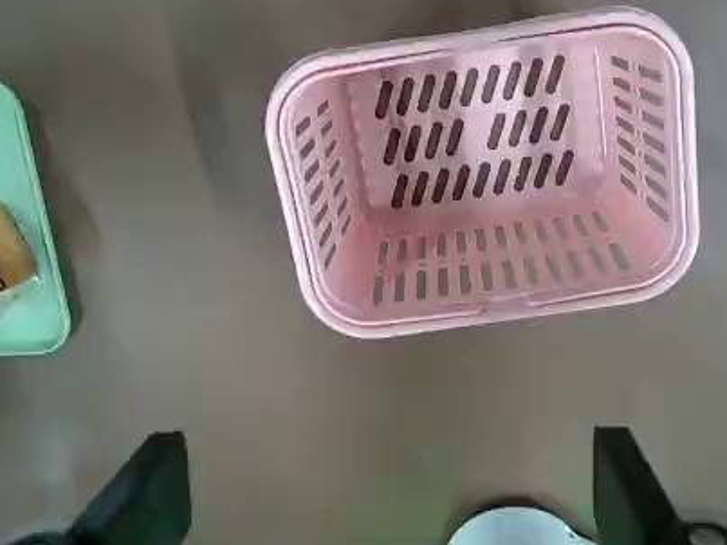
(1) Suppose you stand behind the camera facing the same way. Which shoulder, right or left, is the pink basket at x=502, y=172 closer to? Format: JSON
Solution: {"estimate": "right"}
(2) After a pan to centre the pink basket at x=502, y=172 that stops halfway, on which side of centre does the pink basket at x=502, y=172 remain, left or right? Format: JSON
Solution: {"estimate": "right"}
